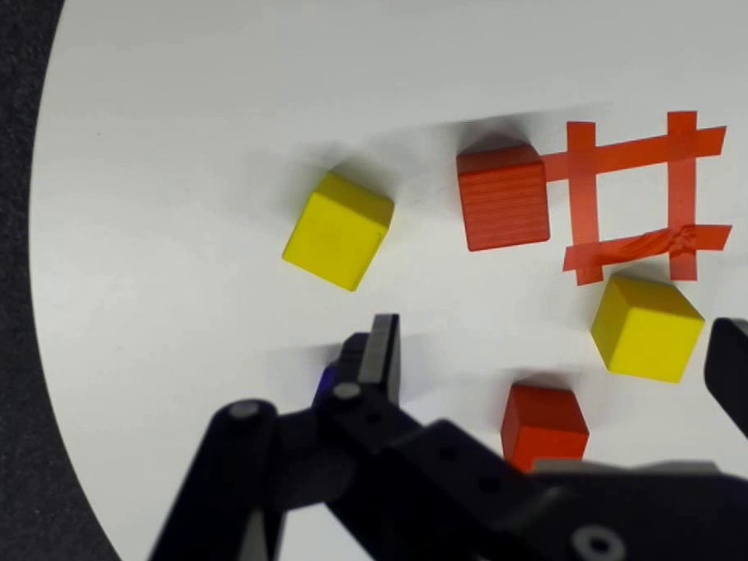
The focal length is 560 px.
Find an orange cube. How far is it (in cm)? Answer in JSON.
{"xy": [507, 207], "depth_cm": 32.6}
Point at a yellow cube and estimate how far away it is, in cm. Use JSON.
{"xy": [339, 235], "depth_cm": 33.5}
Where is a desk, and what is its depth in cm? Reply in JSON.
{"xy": [159, 231], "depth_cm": 38.8}
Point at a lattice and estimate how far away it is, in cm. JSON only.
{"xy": [584, 194], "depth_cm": 37.6}
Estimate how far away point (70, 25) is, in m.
0.339
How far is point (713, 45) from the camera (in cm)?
34.1
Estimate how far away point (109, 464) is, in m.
0.465
